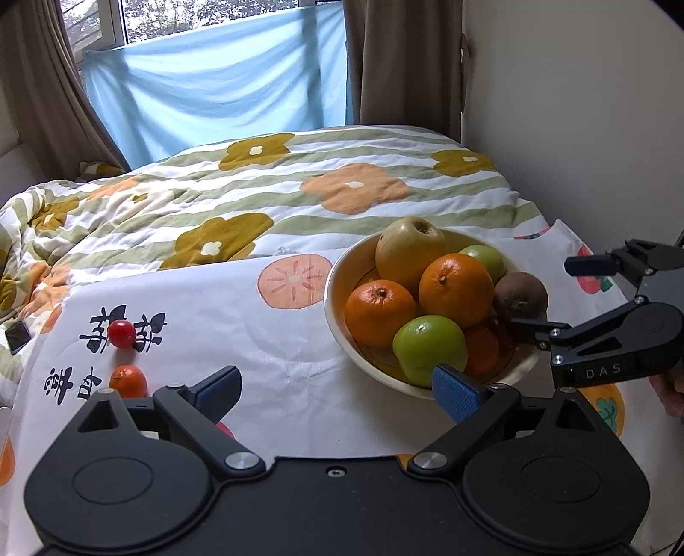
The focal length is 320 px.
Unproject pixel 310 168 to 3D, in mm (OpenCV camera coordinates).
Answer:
(-82, -395, 925)

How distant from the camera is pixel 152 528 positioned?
36 millimetres

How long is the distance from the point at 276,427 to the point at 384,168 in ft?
2.81

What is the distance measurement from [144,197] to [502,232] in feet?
3.51

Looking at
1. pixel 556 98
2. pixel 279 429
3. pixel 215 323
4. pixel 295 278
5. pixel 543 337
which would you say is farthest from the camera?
pixel 556 98

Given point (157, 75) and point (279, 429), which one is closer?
point (279, 429)

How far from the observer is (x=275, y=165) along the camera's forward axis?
0.96m

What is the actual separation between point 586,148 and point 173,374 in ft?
3.40

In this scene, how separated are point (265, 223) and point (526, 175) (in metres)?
0.90

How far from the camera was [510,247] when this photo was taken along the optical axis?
1.174ft

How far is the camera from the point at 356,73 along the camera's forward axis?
116.7 cm

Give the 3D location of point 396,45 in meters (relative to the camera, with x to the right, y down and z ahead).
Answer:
(0.249, -1.056, 1.009)

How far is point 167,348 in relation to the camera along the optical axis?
27.8cm

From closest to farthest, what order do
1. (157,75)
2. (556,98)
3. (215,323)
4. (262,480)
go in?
(262,480), (215,323), (556,98), (157,75)

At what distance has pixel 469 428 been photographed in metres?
0.07

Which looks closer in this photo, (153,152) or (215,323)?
(215,323)

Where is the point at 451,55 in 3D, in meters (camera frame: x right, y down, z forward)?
(0.496, -1.046, 1.017)

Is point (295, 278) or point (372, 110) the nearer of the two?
point (295, 278)

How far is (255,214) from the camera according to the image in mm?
758

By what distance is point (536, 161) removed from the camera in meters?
0.85

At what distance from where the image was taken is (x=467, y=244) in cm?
31.9

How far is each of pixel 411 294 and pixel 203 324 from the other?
0.20 meters

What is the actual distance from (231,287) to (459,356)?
0.793 feet
